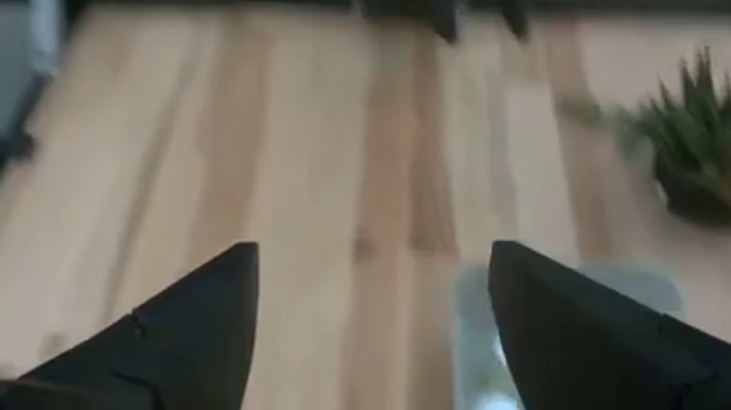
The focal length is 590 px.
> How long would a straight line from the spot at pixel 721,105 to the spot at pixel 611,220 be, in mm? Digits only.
117
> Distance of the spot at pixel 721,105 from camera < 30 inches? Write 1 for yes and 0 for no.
1
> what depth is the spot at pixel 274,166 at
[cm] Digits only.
51.2
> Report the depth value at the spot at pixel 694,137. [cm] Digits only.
41.9
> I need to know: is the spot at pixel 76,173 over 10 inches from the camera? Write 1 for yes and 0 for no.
1
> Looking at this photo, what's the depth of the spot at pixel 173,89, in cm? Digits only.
56.0
